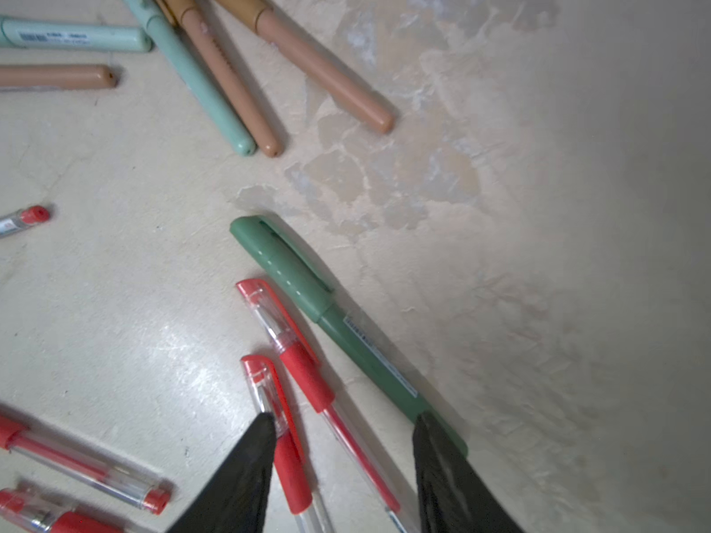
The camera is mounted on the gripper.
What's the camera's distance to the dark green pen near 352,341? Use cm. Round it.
13 centimetres

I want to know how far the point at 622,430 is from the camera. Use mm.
128 millimetres

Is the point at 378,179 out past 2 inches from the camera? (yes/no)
Yes

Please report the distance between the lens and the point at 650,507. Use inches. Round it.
5 inches

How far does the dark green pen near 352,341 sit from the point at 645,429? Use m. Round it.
0.12 metres

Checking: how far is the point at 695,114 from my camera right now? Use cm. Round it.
13 centimetres

